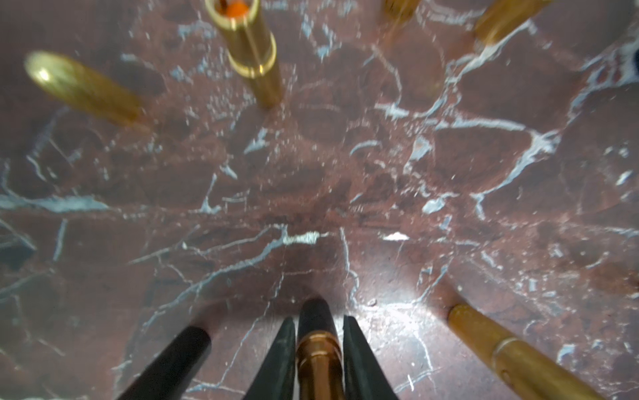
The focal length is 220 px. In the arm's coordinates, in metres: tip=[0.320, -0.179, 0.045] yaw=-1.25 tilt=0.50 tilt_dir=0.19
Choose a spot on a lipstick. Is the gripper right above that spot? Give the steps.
Lipstick: pixel (319, 350)
Where the gripper would land: (319, 325)
Offset right in the image ≈ 0.000 m
Offset up in the image ≈ -0.004 m
Image right, in the arm's axes = (cos(yaw), sin(yaw)) = (cos(-1.25), sin(-1.25)) = (0.315, -0.949)
Image up, in the arm's axes = (-sin(yaw), cos(yaw)) = (0.949, 0.315)
Move = offset right × image right + offset up × image up = 0.000 × (0.315, -0.949) + (-0.004) × (0.949, 0.315) = (-0.004, -0.001) m
New position = tip + move = (0.320, -0.179) + (-0.004, -0.001) = (0.316, -0.180) m
Distance to move = √((-0.004)² + (-0.001)²) = 0.004 m
Lined up (within 0.02 m)? 0.004 < 0.02, so yes
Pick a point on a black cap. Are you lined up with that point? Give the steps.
Black cap: pixel (173, 360)
Where the gripper would land: (319, 325)
Offset right in the image ≈ -0.066 m
Offset up in the image ≈ -0.018 m
Image right, in the arm's axes = (cos(yaw), sin(yaw)) = (cos(-1.25), sin(-1.25)) = (0.315, -0.949)
Image up, in the arm's axes = (-sin(yaw), cos(yaw)) = (0.949, 0.315)
Move = offset right × image right + offset up × image up = -0.066 × (0.315, -0.949) + (-0.018) × (0.949, 0.315) = (-0.038, 0.057) m
New position = tip + move = (0.320, -0.179) + (-0.038, 0.057) = (0.282, -0.122) m
Distance to move = √((-0.038)² + 0.057²) = 0.069 m
Lined up (within 0.02 m)? 0.069 ≥ 0.02, so no
